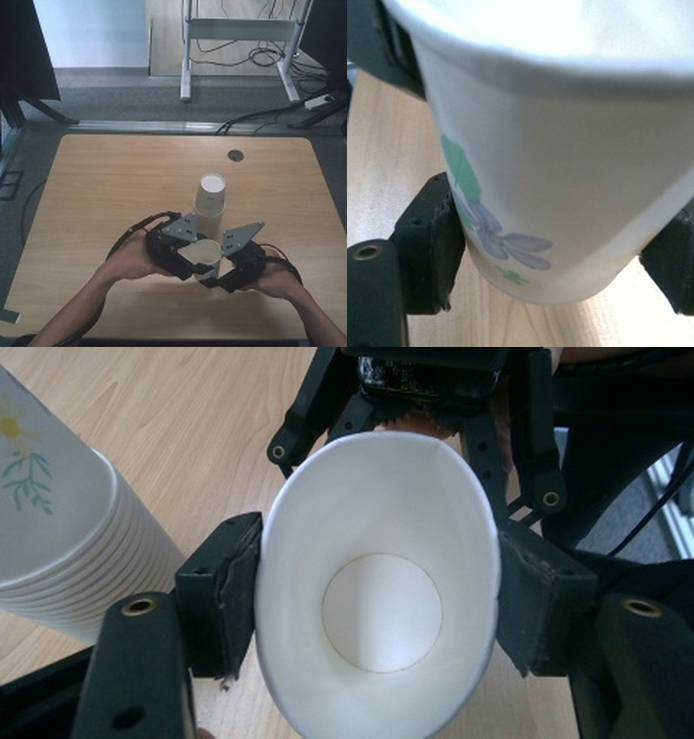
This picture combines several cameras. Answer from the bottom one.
Operator: How far into the scene is the empty paper cup at column 380, row 585, counting from the camera?
Robot: About 13.0 cm
Operator: Which is closer to where the photo was taken from, pixel column 474, row 522 or pixel column 511, row 401?
Robot: Pixel column 474, row 522
Operator: Looking at this photo, what's the depth of pixel column 77, row 542?
Robot: About 13.5 cm
Operator: How far apart are the empty paper cup at column 380, row 585 and pixel column 511, row 401 in real space, point to point?
Robot: About 8.4 cm
